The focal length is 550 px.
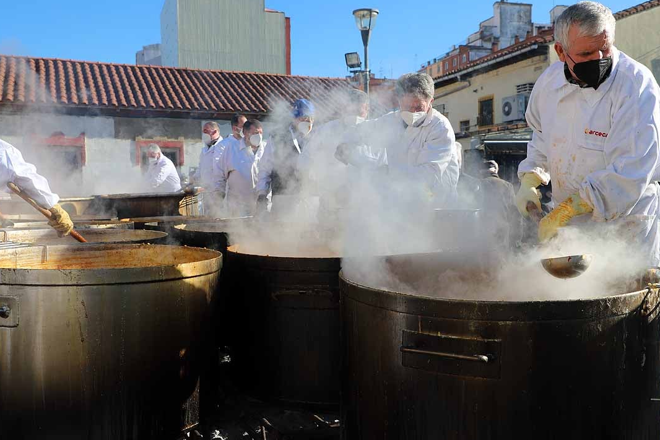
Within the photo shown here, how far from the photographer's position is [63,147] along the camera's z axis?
16924mm

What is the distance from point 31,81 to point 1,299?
1812cm

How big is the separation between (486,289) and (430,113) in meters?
2.25

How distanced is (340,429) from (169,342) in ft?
2.59

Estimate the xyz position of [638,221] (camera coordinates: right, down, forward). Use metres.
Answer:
(1.44, 0.01, 2.57)

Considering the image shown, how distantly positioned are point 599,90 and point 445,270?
112 cm

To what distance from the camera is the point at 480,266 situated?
252 cm

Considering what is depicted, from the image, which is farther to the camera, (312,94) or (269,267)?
(312,94)

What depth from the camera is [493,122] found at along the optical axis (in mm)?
25467

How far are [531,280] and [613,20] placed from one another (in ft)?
4.03

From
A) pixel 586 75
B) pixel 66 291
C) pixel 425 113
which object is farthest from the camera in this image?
pixel 425 113

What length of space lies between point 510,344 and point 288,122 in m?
6.10

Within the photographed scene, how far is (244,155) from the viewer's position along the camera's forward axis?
30.5ft

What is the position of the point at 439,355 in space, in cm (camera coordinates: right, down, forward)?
(32, 39, 159)

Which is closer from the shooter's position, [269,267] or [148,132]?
[269,267]

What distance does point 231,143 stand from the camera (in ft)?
31.2

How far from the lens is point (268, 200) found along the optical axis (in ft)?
23.7

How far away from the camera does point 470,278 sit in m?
2.56

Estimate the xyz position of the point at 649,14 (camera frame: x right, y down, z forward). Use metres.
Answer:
(14.72, -9.46, 25.44)

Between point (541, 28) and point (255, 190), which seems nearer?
point (255, 190)

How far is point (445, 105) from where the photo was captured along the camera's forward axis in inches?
1165

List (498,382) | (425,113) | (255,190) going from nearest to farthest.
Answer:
(498,382) < (425,113) < (255,190)

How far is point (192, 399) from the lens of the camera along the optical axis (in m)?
2.42
